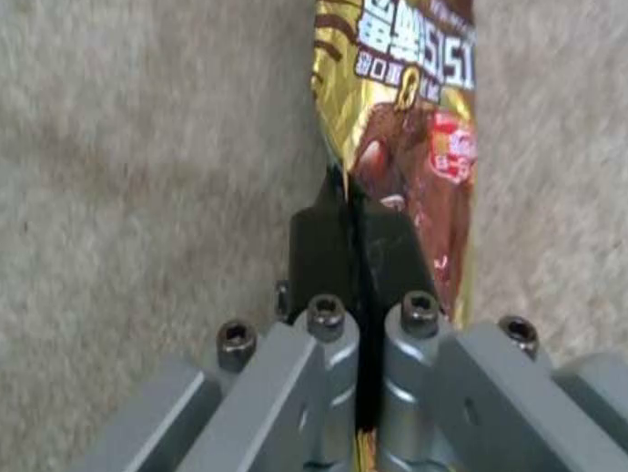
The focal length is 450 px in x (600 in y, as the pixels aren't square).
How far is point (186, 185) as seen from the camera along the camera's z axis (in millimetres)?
149

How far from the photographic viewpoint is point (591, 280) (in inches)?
5.97

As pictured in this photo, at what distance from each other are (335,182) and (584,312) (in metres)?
0.091

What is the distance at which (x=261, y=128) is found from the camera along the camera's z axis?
0.512 ft

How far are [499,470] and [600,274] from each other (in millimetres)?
105

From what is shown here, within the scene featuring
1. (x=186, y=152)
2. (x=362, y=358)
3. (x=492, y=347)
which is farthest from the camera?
(x=186, y=152)

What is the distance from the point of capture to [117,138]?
0.488 ft

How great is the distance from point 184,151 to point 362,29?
0.068m

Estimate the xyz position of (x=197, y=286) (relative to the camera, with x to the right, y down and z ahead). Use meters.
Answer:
(-0.037, 0.012, 0.144)

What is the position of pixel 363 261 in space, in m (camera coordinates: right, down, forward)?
(0.013, 0.005, 0.111)

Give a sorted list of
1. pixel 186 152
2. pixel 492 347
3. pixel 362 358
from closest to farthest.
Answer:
pixel 492 347, pixel 362 358, pixel 186 152

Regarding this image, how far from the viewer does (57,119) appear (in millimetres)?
147

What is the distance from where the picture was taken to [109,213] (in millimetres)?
144

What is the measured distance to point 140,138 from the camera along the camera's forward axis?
0.150 metres

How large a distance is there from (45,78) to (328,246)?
0.111m

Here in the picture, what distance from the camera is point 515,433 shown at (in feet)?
0.228

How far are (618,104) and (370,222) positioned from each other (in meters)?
0.115

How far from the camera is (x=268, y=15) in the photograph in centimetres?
16.3

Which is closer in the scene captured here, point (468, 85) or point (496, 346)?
point (496, 346)

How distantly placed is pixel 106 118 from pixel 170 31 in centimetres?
3.3

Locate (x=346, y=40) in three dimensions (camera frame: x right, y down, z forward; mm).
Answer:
(11, -47, 138)

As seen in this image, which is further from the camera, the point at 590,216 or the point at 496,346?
the point at 590,216

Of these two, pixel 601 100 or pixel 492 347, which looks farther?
pixel 601 100
